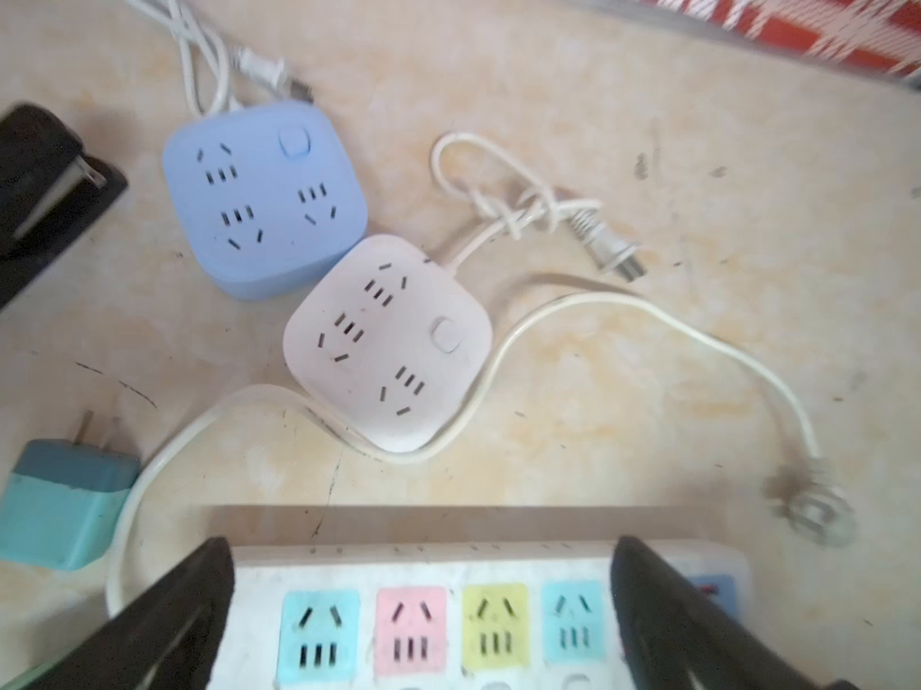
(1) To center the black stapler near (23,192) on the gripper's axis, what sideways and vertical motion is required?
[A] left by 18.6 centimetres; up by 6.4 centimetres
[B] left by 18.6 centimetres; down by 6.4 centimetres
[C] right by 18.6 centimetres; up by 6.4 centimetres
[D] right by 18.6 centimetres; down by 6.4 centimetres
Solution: A
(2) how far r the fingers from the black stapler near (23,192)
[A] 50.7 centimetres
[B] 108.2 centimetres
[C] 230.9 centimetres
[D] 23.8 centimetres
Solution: D
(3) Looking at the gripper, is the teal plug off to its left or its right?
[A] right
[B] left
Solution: B
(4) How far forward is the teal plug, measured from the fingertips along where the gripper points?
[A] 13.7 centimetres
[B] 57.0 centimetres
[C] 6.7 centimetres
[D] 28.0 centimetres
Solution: C
